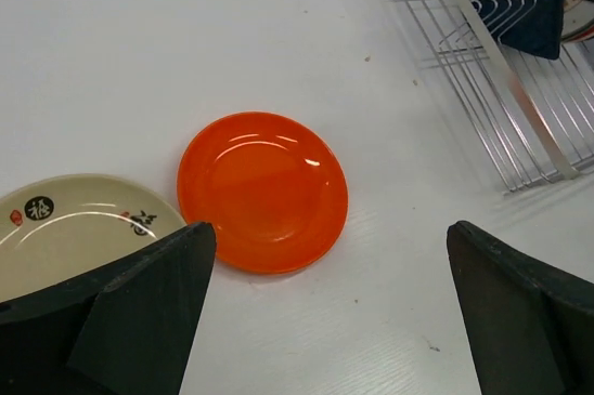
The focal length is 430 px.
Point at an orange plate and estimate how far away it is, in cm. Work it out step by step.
Pixel: (259, 176)
Edge pixels: (208, 126), (319, 257)
Apparent size = √((319 - 208)² + (257 - 126)²) = 172 px
Actual size ≈ 14.7 cm
Depth = focal length · actual size / apparent size = 430 · 14.7 / 172 = 36.8 cm
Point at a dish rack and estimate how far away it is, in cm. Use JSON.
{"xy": [569, 109], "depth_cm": 64.1}
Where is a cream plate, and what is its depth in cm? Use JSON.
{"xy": [66, 225], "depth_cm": 30.2}
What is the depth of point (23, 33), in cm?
34.5
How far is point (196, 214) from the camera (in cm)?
33.5
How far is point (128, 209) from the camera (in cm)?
32.2
